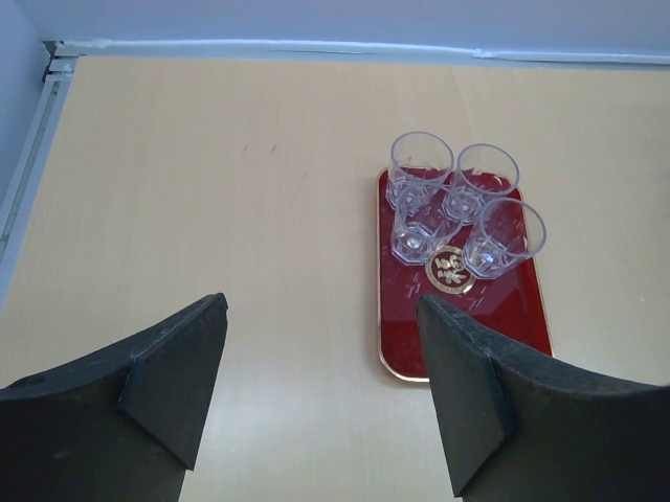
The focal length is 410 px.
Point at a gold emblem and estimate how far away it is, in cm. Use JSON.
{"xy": [447, 274], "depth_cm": 41.9}
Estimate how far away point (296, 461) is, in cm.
33.3
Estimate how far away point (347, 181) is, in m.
0.465
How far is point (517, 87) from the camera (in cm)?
56.6
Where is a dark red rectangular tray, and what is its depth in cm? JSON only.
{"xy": [506, 303], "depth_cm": 40.9}
